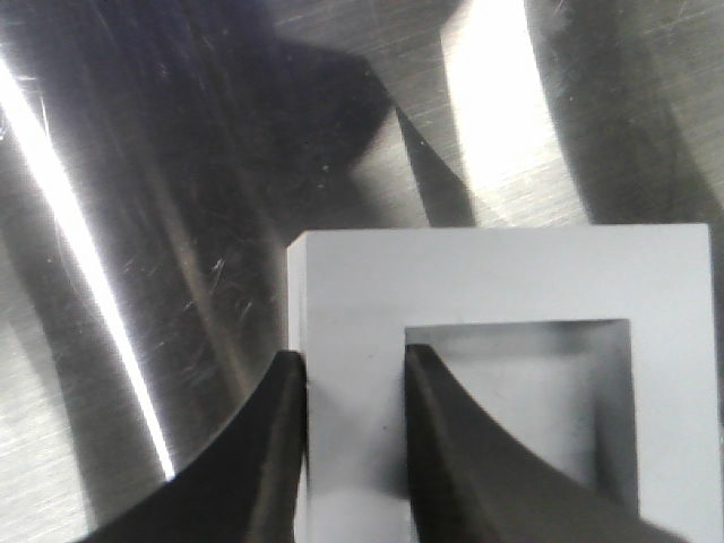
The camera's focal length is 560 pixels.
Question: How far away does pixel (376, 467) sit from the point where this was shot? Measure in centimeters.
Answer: About 10.9 cm.

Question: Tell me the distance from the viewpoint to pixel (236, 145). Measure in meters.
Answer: I'd estimate 0.195 m.

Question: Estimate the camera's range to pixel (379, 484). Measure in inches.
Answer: 4.3 in, roughly.

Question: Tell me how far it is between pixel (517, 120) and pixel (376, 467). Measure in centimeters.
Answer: Estimated: 13.7 cm.

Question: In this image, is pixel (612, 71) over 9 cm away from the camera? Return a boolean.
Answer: True

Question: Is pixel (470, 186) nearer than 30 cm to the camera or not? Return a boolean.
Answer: True

